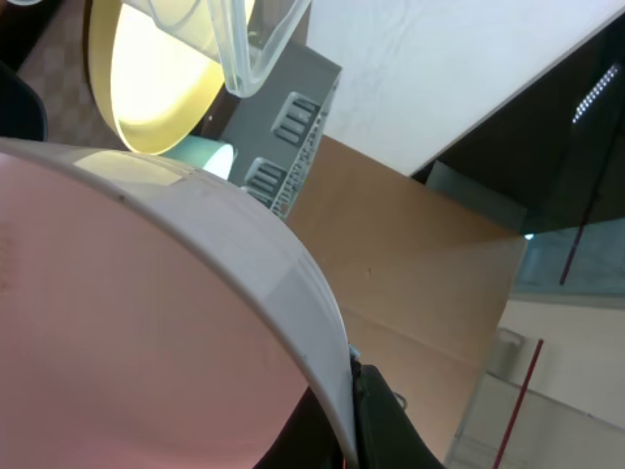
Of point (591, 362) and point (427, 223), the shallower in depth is point (427, 223).
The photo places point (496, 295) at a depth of 4.3 feet.
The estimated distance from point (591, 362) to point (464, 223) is 5.6 feet.
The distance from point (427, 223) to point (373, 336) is 1.3 feet.
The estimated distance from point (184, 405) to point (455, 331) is 4.2 feet.
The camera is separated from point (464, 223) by 4.3 feet.
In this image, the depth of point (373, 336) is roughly 4.1 feet.
